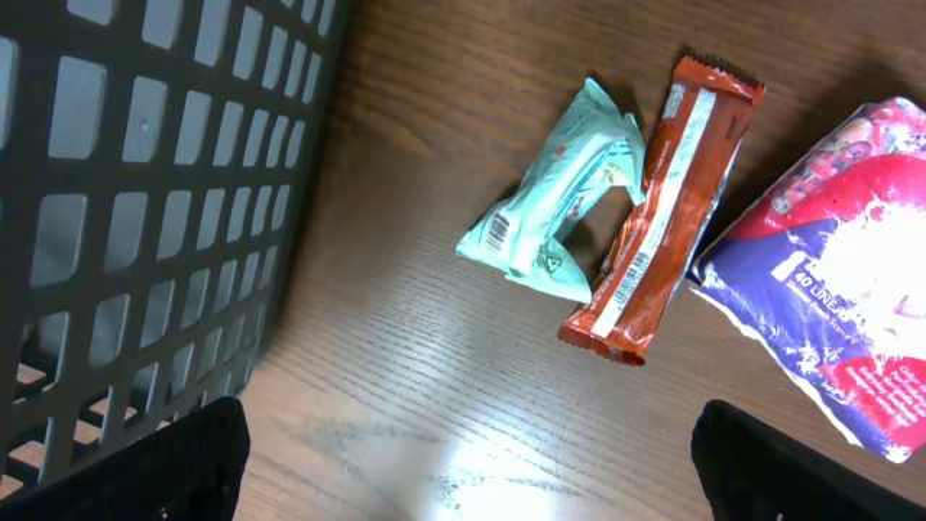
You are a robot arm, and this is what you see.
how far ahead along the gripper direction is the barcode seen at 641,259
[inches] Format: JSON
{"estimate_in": 6.4}
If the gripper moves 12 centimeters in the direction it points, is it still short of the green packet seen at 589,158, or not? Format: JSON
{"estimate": true}
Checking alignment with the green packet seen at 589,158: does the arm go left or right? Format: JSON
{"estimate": "right"}
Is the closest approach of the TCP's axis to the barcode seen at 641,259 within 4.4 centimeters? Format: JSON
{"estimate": false}
